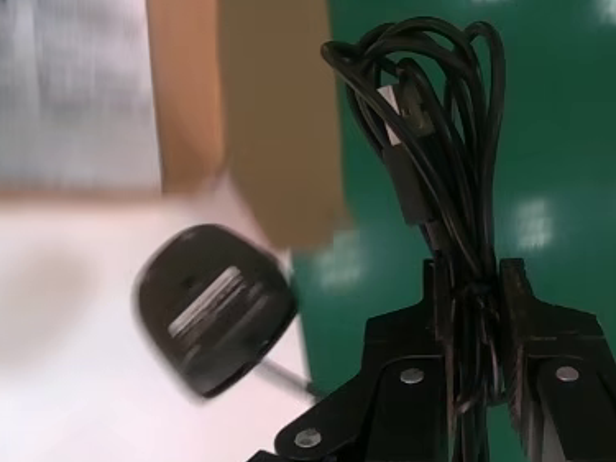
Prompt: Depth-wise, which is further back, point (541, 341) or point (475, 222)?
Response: point (475, 222)

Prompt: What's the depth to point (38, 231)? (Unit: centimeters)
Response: 41.9

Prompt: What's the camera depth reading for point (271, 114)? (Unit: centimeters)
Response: 49.5

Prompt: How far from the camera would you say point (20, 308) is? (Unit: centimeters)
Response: 40.8

